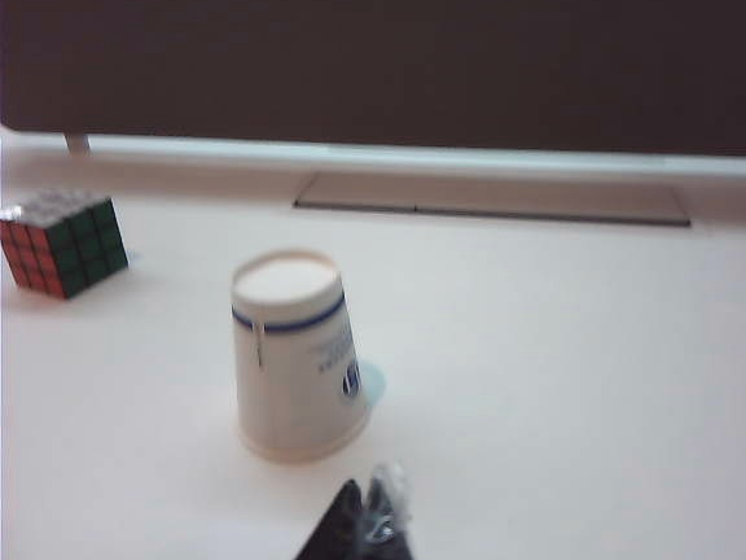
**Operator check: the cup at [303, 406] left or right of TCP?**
left

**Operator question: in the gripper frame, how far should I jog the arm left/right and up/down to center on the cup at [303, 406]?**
5.3 cm to the left / 13.4 cm down

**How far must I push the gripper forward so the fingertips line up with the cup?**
approximately 14.8 cm

